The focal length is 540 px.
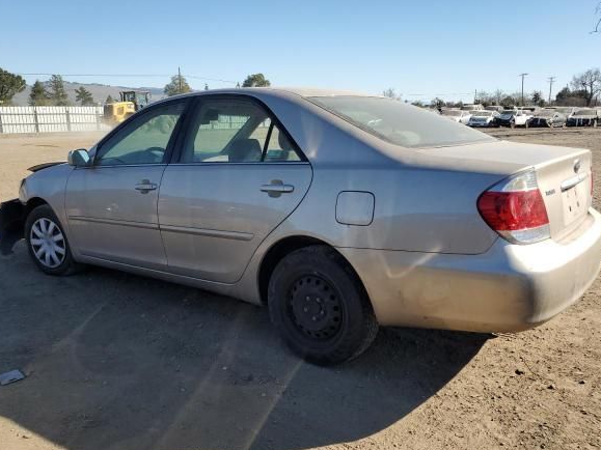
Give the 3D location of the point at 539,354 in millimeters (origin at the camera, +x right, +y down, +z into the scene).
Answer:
(1538, 832, 3489)

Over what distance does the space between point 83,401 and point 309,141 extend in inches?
78.2

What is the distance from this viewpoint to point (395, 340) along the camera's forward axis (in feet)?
12.2

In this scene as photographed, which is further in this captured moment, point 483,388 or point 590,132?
point 590,132

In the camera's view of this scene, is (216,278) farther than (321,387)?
Yes

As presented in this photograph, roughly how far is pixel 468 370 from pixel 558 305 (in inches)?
30.7

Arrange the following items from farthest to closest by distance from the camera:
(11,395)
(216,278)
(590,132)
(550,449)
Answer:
(590,132), (216,278), (11,395), (550,449)

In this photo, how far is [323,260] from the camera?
3.19 metres

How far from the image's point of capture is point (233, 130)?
12.9 feet

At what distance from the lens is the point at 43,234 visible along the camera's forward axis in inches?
202

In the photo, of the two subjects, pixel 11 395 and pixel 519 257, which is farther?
pixel 11 395

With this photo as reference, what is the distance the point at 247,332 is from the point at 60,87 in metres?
84.1

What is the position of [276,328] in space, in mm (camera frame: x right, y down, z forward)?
(-157, 681, 3572)

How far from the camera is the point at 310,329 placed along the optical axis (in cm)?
336

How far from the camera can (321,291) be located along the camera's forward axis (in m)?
3.27

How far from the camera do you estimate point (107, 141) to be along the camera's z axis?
459 centimetres

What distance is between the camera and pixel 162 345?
372 centimetres

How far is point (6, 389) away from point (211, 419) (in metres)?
1.29

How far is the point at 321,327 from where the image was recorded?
3299mm

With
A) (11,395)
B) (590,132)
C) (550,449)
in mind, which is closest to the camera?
(550,449)

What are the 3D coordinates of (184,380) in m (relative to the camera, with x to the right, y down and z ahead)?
(-0.70, 0.93, 3.25)

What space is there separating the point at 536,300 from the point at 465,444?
78cm

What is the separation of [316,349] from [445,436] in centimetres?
96
